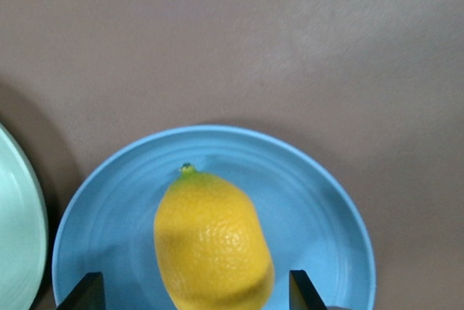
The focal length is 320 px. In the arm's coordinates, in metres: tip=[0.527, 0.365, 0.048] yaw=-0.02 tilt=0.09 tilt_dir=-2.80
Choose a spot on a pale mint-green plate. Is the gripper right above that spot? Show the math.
Pale mint-green plate: pixel (2, 224)
Spot straight below the gripper: (197, 275)
Error right in the image ≈ -0.134 m
Error up in the image ≈ 0.012 m
Image right, in the arm's axes = (cos(yaw), sin(yaw)) = (cos(-0.02), sin(-0.02)) = (1.000, -0.020)
Image up, in the arm's axes = (-sin(yaw), cos(yaw)) = (0.020, 1.000)
Move = error right × image right + error up × image up = -0.134 × (1.000, -0.020) + 0.012 × (0.020, 1.000) = (-0.134, 0.015) m
Target = tip + move = (0.527, 0.365) + (-0.134, 0.015) = (0.393, 0.380) m
Distance to move = √((-0.134)² + 0.015²) = 0.135 m
Lined up (within 0.02 m)? 0.135 ≥ 0.02, so no
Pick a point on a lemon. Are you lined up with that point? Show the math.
Lemon: pixel (211, 249)
Spot straight below the gripper: (197, 275)
Error right in the image ≈ 0.009 m
Error up in the image ≈ 0.018 m
Image right, in the arm's axes = (cos(yaw), sin(yaw)) = (cos(-0.02), sin(-0.02)) = (1.000, -0.020)
Image up, in the arm's axes = (-sin(yaw), cos(yaw)) = (0.020, 1.000)
Move = error right × image right + error up × image up = 0.009 × (1.000, -0.020) + 0.018 × (0.020, 1.000) = (0.009, 0.018) m
Target = tip + move = (0.527, 0.365) + (0.009, 0.018) = (0.536, 0.383) m
Distance to move = √(0.009² + 0.018²) = 0.02012 m
Lined up (within 0.02 m)? 0.02012 ≥ 0.02, so no
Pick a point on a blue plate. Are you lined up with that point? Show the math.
Blue plate: pixel (314, 230)
Spot straight below the gripper: (197, 275)
Error right in the image ≈ 0.069 m
Error up in the image ≈ 0.010 m
Image right, in the arm's axes = (cos(yaw), sin(yaw)) = (cos(-0.02), sin(-0.02)) = (1.000, -0.020)
Image up, in the arm's axes = (-sin(yaw), cos(yaw)) = (0.020, 1.000)
Move = error right × image right + error up × image up = 0.069 × (1.000, -0.020) + 0.010 × (0.020, 1.000) = (0.069, 0.009) m
Target = tip + move = (0.527, 0.365) + (0.069, 0.009) = (0.596, 0.374) m
Distance to move = √(0.069² + 0.009²) = 0.070 m
Lined up (within 0.02 m)? 0.070 ≥ 0.02, so no
